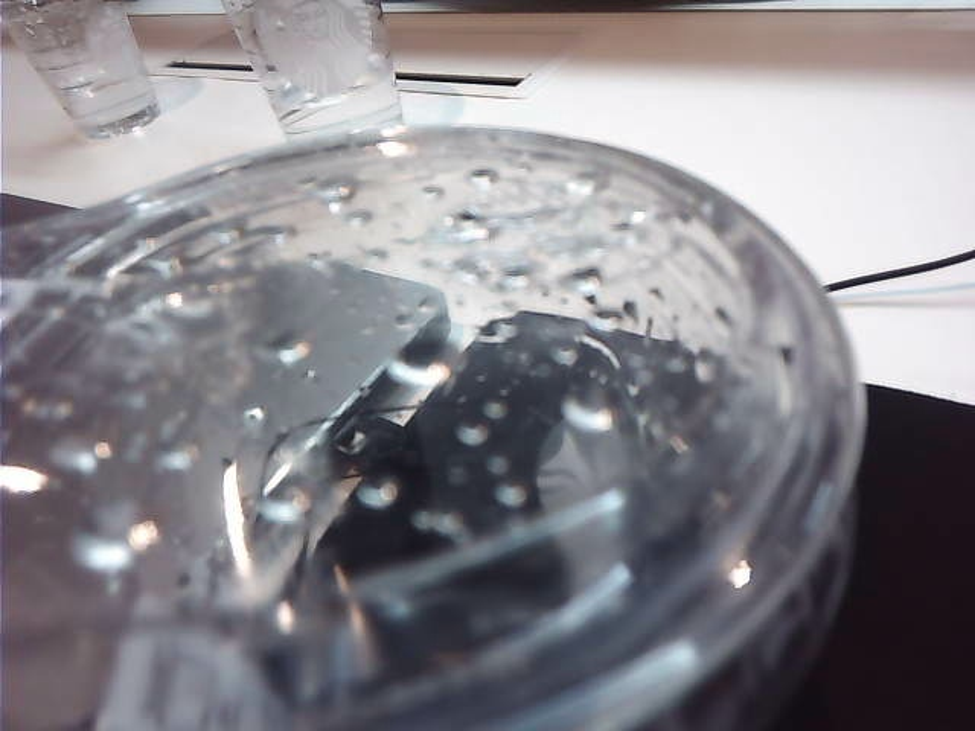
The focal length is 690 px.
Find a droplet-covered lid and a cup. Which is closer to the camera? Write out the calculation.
Droplet-covered lid: at (424, 427), depth ~ 23.0 cm
Cup: at (320, 52), depth ~ 34.4 cm
Compare the depths: 23.0 < 34.4
Closer: droplet-covered lid
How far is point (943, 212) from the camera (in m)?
0.272
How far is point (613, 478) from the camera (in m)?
0.205
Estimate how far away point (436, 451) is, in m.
0.223
